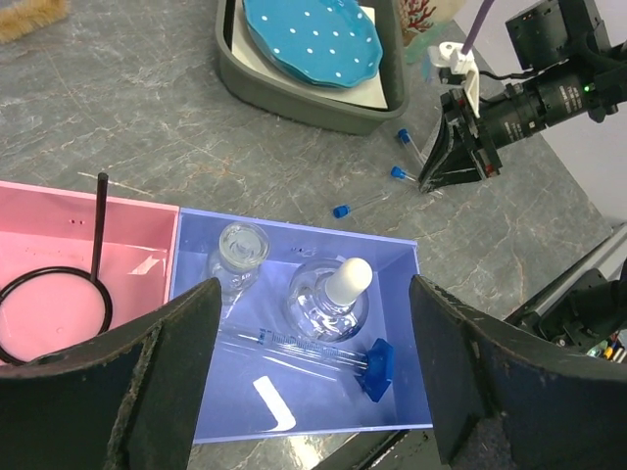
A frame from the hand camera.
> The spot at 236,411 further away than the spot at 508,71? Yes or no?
No
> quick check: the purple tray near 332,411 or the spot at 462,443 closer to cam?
Of the purple tray near 332,411 and the spot at 462,443, the shallower in depth is the spot at 462,443.
